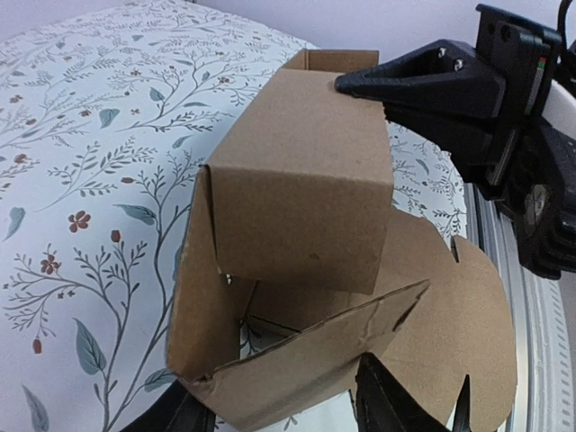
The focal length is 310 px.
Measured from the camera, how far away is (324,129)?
11.0 centimetres

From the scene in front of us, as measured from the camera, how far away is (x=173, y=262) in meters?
0.17

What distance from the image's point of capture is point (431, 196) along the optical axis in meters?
0.31

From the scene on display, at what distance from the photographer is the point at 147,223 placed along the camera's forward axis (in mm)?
184

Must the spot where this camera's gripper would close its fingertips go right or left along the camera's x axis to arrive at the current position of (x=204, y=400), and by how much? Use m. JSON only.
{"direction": "left", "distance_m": 0.023}

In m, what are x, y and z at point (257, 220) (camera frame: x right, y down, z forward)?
(-0.009, 0.003, 0.098)

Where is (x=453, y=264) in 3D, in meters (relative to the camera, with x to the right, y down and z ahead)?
(0.146, 0.046, 0.237)

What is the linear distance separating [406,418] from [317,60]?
0.23m

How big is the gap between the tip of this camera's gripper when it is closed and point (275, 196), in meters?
0.06

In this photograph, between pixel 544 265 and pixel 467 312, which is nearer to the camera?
pixel 544 265

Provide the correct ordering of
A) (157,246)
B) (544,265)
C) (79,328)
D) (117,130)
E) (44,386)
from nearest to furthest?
1. (544,265)
2. (44,386)
3. (79,328)
4. (157,246)
5. (117,130)

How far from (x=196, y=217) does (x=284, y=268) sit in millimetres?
36

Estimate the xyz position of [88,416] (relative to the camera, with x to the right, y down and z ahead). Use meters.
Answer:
(-0.093, 0.097, 0.102)

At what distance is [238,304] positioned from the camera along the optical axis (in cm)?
14.4

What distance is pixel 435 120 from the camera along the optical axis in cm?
12.9

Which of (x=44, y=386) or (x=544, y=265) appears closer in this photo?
(x=544, y=265)

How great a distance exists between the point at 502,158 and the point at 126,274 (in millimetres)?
217

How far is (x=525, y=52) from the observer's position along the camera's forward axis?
0.09 meters

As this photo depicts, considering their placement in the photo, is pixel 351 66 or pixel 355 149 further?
pixel 351 66

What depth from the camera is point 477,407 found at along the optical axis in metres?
0.15

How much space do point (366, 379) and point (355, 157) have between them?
0.07 metres

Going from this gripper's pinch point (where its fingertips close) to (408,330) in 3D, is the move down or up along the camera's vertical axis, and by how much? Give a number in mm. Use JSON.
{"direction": "down", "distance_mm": 27}

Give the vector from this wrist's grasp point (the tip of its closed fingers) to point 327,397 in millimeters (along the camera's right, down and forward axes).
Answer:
(21, 43, 45)

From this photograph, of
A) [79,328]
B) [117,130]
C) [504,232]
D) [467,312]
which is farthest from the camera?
[504,232]

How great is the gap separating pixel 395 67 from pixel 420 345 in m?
0.17

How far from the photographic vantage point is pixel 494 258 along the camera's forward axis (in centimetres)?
27.1

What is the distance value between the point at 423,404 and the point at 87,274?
0.705 ft
